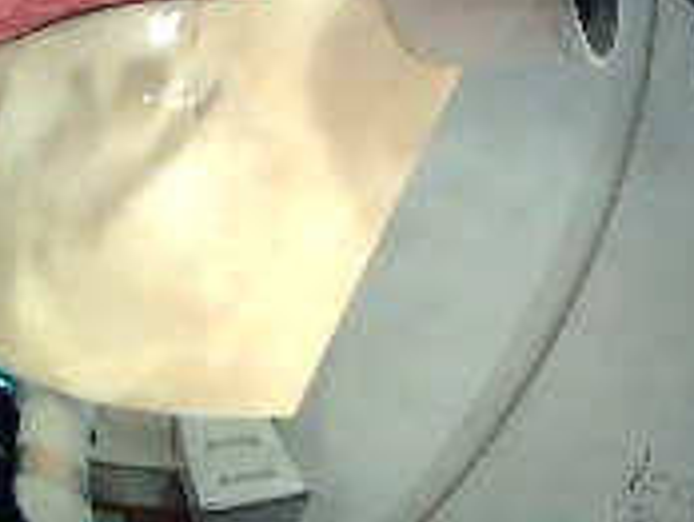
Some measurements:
1. Tell me the distance between the camera and point (341, 189). Give it in inches. Roughly is fine. Digits only.
13
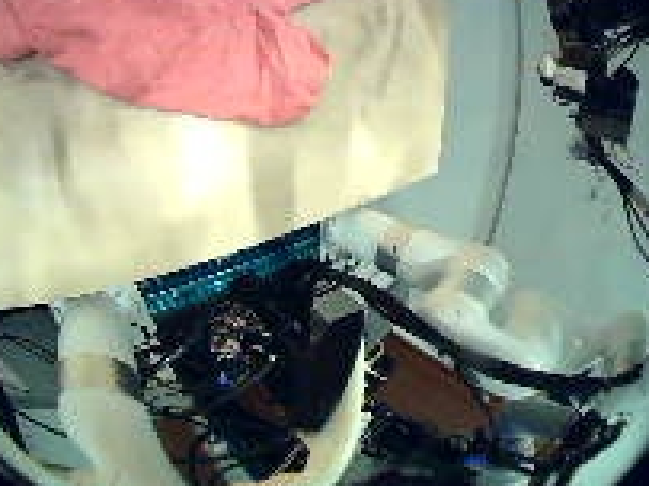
2. Tell me the distance between the camera and point (401, 238). Give it in inches. Roughly is fine. Digits only.
15
